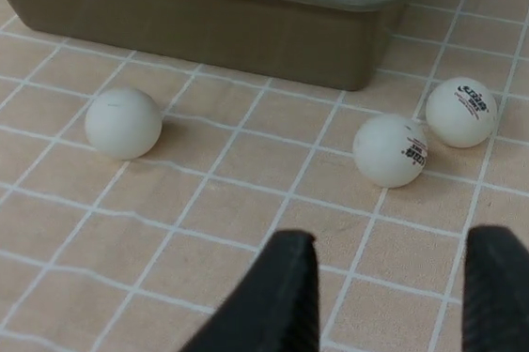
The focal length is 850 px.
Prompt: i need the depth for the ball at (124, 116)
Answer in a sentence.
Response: It's 46.3 centimeters away.

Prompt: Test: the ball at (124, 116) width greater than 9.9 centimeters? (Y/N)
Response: N

